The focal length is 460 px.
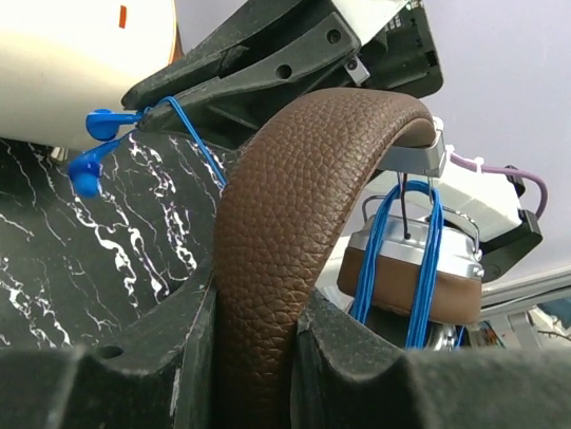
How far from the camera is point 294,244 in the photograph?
0.10 m

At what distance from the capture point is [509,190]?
489mm

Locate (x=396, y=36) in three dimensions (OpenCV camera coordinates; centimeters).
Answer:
(7.5, -12.1, 31.0)

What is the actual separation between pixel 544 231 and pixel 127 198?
68.3 centimetres

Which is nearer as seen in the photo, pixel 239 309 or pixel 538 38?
pixel 239 309

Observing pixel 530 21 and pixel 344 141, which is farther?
pixel 530 21

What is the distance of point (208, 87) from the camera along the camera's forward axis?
0.746 ft

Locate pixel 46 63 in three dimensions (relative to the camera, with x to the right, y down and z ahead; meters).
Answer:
(-0.204, -0.129, 0.375)

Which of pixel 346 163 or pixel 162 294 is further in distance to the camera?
pixel 162 294

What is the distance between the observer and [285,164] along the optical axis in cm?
11.0

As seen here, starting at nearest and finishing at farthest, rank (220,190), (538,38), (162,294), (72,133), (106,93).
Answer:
(106,93) → (72,133) → (162,294) → (538,38) → (220,190)

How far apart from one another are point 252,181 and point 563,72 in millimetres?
725

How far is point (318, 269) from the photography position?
9.9 cm

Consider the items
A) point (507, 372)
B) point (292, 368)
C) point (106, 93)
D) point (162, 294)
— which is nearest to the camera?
point (507, 372)

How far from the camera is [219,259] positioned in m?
0.11

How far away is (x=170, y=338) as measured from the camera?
7.8cm

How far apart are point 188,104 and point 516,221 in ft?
1.26

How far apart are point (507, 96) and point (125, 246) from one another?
61.4 cm

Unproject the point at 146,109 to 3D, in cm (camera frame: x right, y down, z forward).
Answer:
(-7.0, -5.3, 22.4)

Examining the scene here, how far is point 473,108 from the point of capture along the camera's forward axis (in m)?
0.74

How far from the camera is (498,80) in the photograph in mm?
712

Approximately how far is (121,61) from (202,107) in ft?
0.76

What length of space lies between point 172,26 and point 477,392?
479mm
